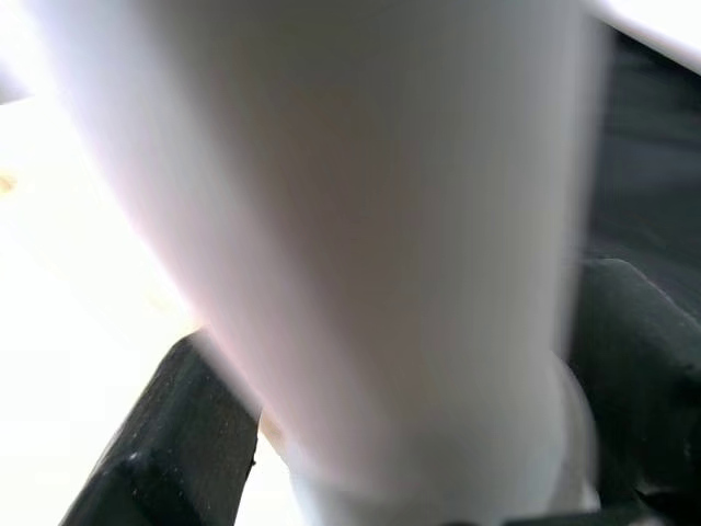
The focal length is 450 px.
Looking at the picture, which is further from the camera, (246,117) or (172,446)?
(246,117)

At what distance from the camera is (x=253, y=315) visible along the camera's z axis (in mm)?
104

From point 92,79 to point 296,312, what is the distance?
0.197ft

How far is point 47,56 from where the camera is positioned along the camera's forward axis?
7.5 cm

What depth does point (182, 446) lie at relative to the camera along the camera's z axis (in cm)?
5.9

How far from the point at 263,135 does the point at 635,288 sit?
81 mm

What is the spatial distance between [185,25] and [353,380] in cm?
9.1

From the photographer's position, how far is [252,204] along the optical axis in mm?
105

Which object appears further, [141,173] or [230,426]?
[141,173]

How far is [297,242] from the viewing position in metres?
0.10

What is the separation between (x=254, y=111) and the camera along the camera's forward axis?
10.4 centimetres

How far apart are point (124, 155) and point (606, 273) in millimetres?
106

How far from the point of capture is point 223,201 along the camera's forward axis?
0.11 m

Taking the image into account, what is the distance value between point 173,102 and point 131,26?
0.03m

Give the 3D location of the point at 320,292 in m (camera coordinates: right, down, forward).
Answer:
(-0.007, 0.008, 0.102)

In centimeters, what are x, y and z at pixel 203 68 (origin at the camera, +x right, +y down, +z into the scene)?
(-3.4, -4.4, 10.3)

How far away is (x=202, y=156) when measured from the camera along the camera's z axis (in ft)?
0.35

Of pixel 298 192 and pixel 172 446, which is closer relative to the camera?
pixel 172 446

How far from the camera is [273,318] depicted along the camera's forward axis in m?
0.10

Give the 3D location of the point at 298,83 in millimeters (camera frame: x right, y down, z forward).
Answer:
(-12, -41, 104)

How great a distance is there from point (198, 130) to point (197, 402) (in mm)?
67
